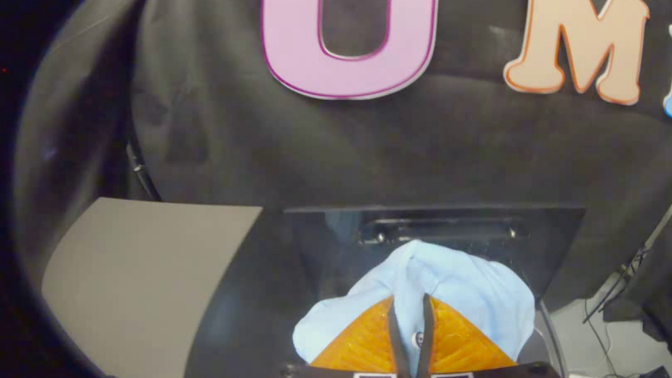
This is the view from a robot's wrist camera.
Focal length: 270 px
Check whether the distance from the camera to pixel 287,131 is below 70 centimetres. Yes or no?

yes

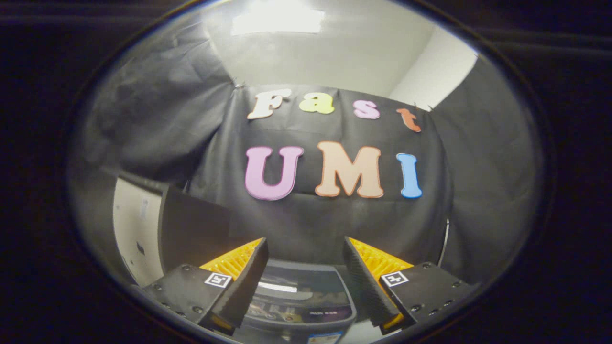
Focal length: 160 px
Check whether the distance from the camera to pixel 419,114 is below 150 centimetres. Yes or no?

yes

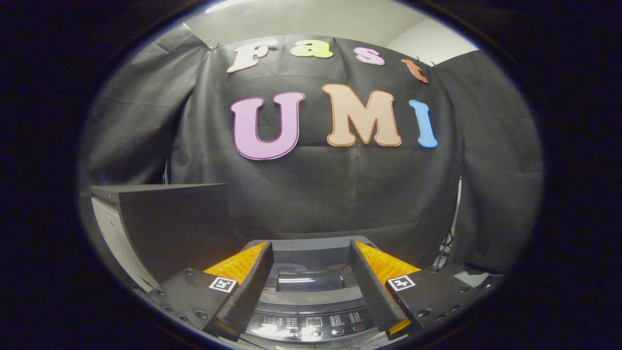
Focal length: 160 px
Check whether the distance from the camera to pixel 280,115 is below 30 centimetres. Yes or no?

no

